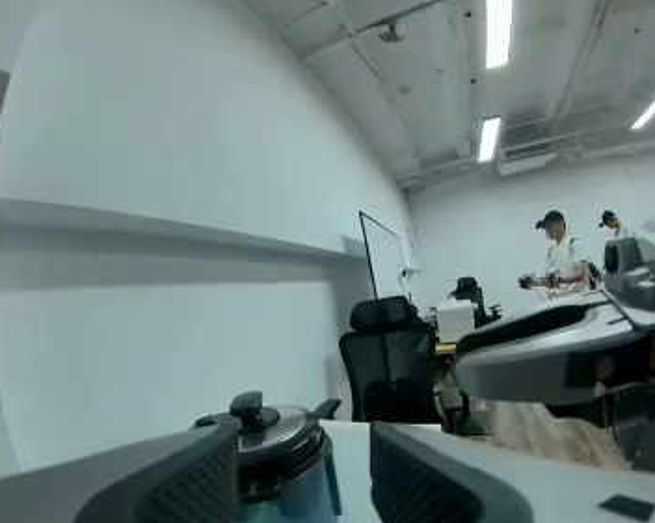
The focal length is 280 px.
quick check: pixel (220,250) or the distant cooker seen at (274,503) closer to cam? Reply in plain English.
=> Should be the distant cooker seen at (274,503).
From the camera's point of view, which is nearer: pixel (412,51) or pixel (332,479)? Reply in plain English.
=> That would be pixel (332,479).
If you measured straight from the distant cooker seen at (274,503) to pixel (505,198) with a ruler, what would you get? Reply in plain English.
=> approx 5.78 m
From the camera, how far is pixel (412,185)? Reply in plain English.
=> It's roughly 5.31 m from the lens.
